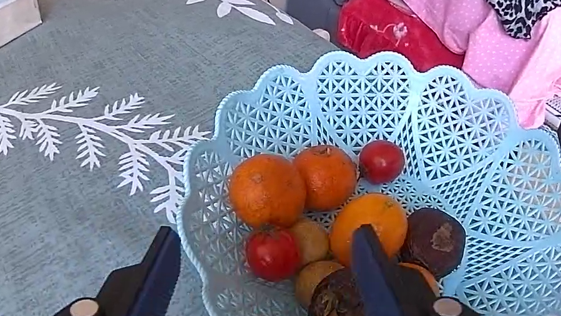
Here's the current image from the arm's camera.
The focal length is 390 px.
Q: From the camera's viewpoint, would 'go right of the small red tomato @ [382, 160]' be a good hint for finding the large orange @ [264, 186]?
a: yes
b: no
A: b
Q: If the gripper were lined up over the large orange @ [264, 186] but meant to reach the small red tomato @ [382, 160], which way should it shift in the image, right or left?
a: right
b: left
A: a
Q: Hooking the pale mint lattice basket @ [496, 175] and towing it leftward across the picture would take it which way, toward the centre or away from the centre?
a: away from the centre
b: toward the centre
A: b
